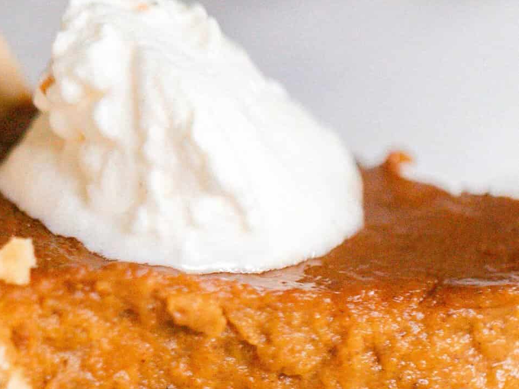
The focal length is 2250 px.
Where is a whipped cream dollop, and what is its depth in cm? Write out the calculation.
Pixel: (174, 145)
Opposite edges: (45, 75), (350, 234)
Size in pixels = √((350 - 45)² + (234 - 75)²) = 344 px
Actual size ≈ 3.8 cm
Distance from the camera = focal length × actual size / size in pixels = 2250 × 3.8 / 344 = 24.9 cm
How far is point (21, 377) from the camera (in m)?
0.244
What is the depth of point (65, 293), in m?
0.244
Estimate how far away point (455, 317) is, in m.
0.245
